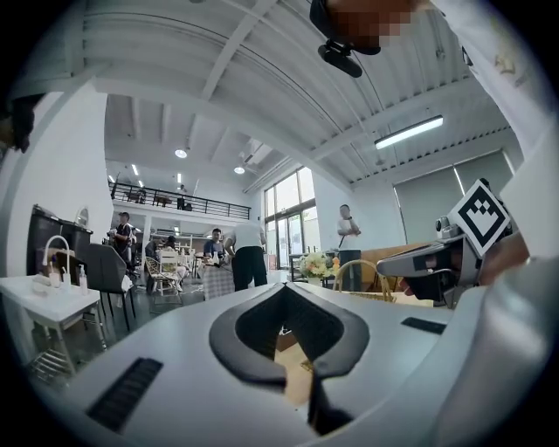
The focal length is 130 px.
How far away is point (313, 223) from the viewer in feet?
15.06

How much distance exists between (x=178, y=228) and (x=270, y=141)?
18.087ft

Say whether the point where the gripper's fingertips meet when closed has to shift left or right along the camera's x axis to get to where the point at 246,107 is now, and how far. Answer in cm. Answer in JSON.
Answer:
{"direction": "left", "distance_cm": 44.0}

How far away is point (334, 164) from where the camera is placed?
105.94 inches

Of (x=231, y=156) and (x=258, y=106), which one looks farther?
(x=231, y=156)

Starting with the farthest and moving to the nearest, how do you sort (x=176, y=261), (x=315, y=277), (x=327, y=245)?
(x=327, y=245) > (x=176, y=261) > (x=315, y=277)

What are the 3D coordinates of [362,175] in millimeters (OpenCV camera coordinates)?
(2161, -1194, 3061)

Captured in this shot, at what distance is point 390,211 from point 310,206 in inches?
101.78

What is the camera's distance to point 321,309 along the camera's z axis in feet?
0.21

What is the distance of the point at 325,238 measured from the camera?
387.3cm

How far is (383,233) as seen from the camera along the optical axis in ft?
9.29

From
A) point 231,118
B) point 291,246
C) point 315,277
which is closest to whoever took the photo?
point 315,277

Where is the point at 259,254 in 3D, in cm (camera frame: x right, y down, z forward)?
(-27.4, 44.6, 166.7)

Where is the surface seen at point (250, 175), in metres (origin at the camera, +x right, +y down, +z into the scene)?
(-1.627, -2.351, 6.697)

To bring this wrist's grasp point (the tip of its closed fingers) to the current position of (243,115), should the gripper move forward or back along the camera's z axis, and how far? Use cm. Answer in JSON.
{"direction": "forward", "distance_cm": 119.8}

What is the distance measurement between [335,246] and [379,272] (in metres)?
3.80

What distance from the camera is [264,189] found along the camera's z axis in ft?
21.15

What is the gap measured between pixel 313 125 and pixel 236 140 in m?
3.87

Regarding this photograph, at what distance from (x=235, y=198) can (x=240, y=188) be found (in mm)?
679

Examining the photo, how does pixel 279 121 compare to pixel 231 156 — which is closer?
pixel 279 121

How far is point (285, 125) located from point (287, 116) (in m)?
0.16

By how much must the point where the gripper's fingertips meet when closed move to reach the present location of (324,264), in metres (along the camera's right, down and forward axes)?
(0.220, 0.178, 0.544)

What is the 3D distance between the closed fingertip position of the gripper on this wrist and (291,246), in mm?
5139

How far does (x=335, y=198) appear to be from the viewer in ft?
12.51

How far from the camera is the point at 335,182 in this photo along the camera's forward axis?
2881mm

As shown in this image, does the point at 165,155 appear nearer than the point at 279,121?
No

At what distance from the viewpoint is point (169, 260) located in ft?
6.38
